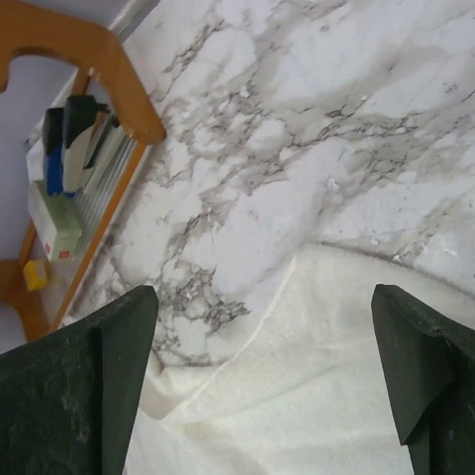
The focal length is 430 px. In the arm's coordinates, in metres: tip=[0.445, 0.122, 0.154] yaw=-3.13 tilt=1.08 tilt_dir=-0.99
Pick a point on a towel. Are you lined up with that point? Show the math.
Towel: pixel (280, 411)
Where the gripper would land, going straight down: (443, 264)
Offset right in the image ≈ -0.138 m
Offset up in the image ≈ -0.130 m
Image right, in the arm's axes = (cos(yaw), sin(yaw)) = (cos(-3.13), sin(-3.13)) = (-1.000, -0.012)
Image up, in the arm's axes = (-sin(yaw), cos(yaw)) = (0.012, -1.000)
Move = offset right × image right + offset up × image up = -0.138 × (-1.000, -0.012) + (-0.130) × (0.012, -1.000) = (0.136, 0.132) m
Goal = tip + move = (0.445, 0.122) + (0.136, 0.132) = (0.581, 0.254) m
Distance to move = √(0.136² + 0.132²) = 0.190 m
Lined up (within 0.02 m)? 0.190 ≥ 0.02, so no
